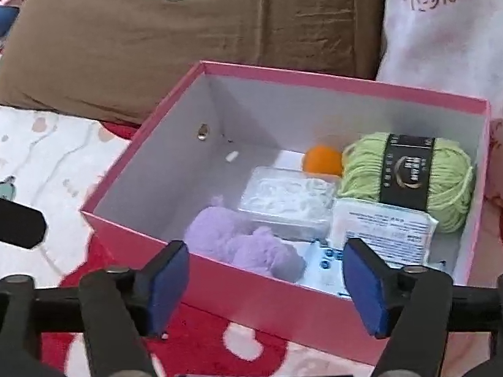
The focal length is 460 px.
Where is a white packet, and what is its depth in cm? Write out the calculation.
Location: (381, 227)
Opposite edges: (331, 223), (430, 243)
Apparent span = √((430 - 331)² + (243 - 223)²) = 101 px
True span ≈ 8.2 cm
Distance = focal length · true span / apparent span = 460 · 8.2 / 101 = 37.3 cm
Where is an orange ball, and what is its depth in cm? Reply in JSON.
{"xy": [321, 161], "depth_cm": 42.9}
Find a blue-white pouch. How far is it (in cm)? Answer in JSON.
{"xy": [328, 268], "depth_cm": 35.8}
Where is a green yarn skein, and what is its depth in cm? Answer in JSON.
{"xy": [412, 179], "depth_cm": 35.5}
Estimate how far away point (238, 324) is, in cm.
35.7
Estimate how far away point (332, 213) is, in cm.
38.8
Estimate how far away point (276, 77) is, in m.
0.421
